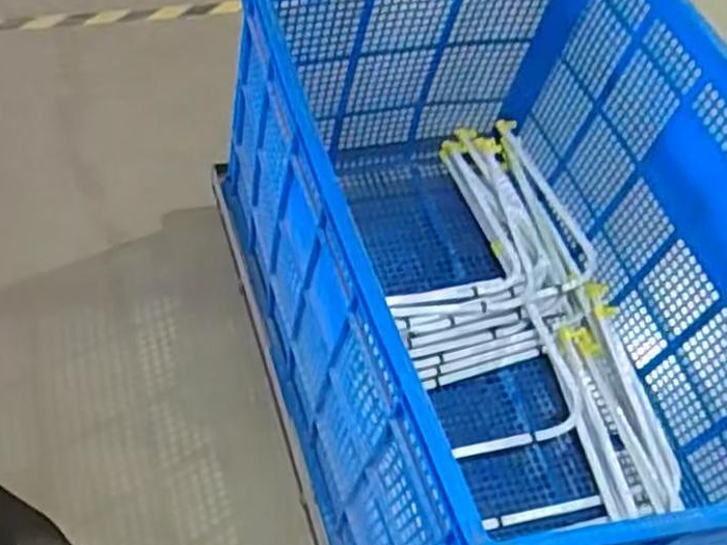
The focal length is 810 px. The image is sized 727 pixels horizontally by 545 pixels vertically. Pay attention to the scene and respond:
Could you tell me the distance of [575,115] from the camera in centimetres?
168.3

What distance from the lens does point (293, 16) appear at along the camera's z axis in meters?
1.43

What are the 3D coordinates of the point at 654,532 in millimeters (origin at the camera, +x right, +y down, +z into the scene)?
(285, 263, 848)

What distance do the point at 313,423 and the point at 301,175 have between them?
1.356 feet

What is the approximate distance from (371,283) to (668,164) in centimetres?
71.5

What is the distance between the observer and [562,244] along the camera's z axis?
1.68 meters

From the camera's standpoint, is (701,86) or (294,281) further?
(701,86)

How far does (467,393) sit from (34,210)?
1.18m

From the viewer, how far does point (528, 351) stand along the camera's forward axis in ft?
5.32

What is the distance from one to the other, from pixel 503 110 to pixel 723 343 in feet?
2.17

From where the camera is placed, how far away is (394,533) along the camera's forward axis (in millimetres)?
1065

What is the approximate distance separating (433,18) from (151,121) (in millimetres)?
797

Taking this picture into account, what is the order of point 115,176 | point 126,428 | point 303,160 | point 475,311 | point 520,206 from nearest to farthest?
point 303,160 < point 126,428 < point 475,311 < point 520,206 < point 115,176

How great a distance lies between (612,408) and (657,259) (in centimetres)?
28.4

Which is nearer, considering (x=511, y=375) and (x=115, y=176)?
(x=511, y=375)

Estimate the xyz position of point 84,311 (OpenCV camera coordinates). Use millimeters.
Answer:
(-585, 80, 1618)

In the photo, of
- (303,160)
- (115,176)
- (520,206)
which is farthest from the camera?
(115,176)

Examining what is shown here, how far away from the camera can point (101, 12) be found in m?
2.01

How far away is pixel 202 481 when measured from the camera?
144.7cm

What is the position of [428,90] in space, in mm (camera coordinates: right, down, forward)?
(115, -356, 1719)

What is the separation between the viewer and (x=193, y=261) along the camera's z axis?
1625 mm

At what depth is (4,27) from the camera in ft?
6.35

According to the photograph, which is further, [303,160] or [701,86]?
[701,86]
